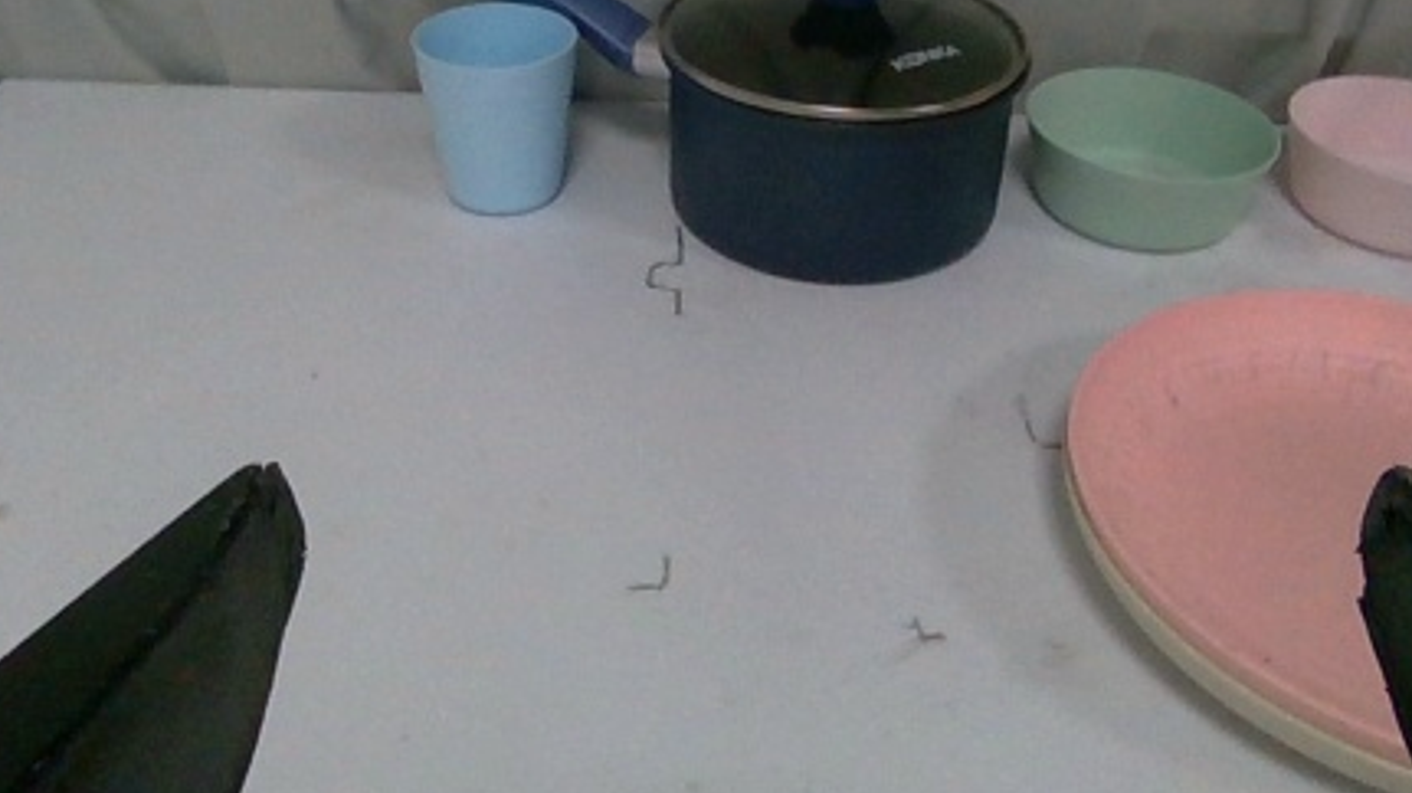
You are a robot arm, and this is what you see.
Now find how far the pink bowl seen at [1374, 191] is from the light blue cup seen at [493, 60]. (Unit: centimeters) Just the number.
42.1

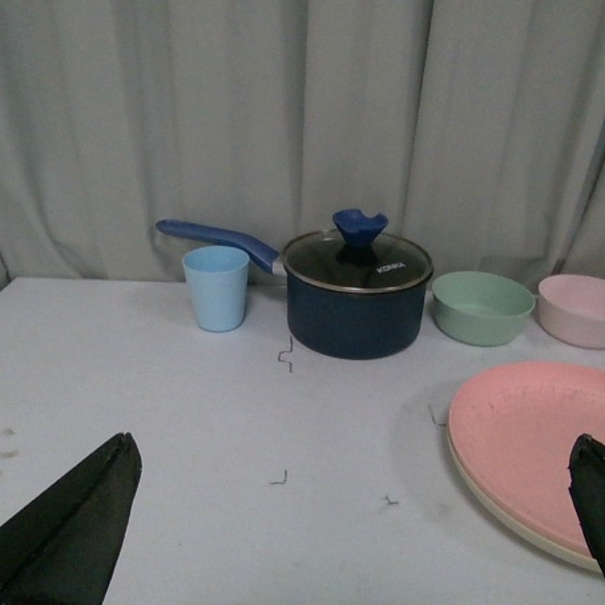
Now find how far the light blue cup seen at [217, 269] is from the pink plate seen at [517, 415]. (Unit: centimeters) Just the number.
36.8

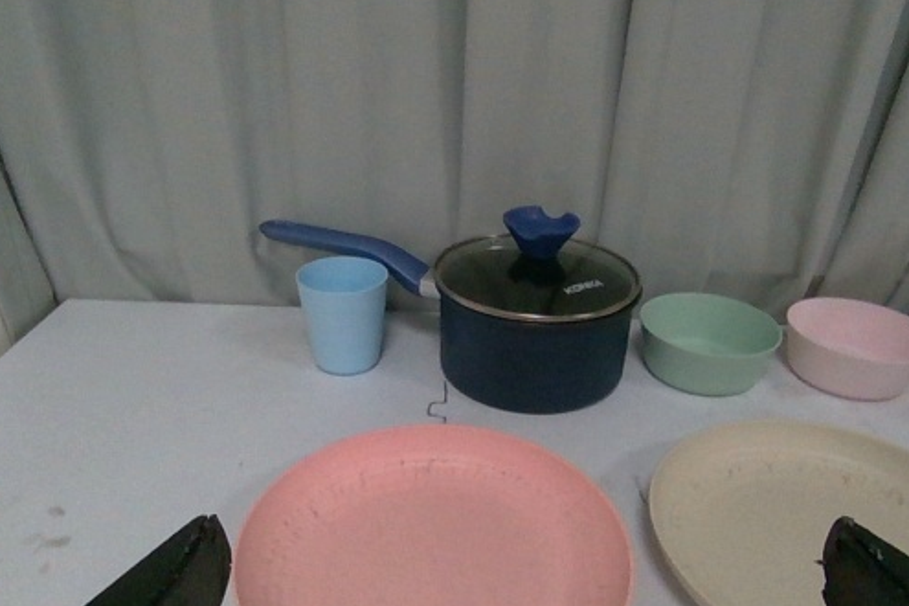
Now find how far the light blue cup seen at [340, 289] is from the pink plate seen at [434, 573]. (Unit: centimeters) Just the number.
29.3

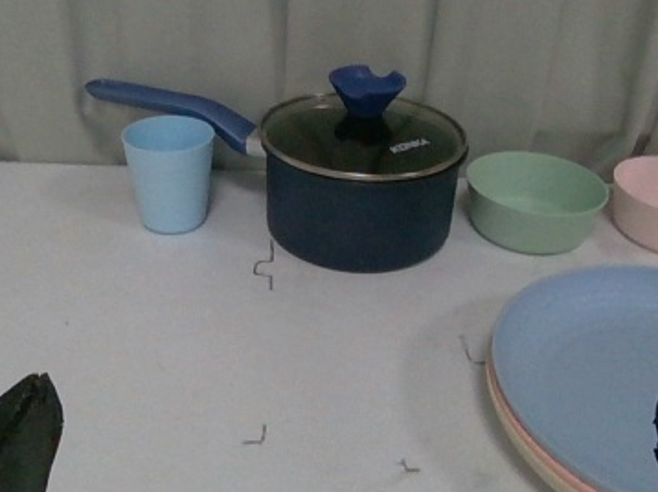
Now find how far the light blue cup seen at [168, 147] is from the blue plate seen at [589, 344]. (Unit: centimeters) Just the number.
37.0

